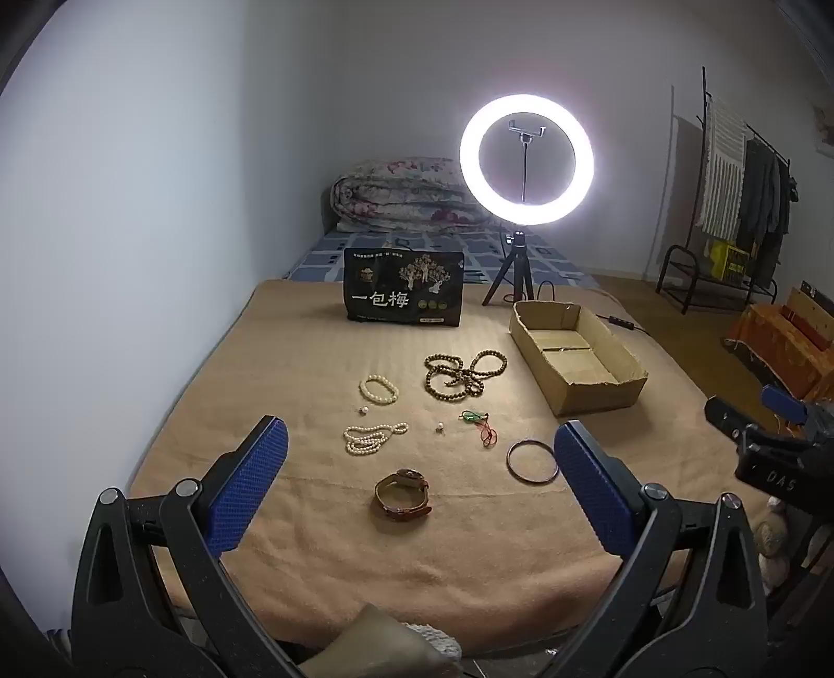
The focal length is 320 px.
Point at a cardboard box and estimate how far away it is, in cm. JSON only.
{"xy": [580, 365], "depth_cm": 53.4}
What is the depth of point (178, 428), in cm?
36.0
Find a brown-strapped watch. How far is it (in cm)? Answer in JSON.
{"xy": [404, 476], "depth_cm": 33.3}
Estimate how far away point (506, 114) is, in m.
0.465
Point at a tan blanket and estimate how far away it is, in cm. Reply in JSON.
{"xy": [505, 564], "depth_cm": 25.2}
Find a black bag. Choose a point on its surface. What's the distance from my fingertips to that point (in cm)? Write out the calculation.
Where the fingertips would meet: pixel (417, 413), depth ≈ 13.1 cm
Black bag: pixel (389, 286), depth ≈ 63.1 cm
Ahead = object depth - fingertip depth = 63.1 - 13.1 = 50.0 cm
Right of the fingertips ≈ -5.6 cm
Down from the fingertips ≈ -12.0 cm
Straight-line distance = √(ahead² + right² + down²) = √(50.0² + (-5.6)² + (-12.0)²) = 51.7 cm
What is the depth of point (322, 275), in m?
0.901
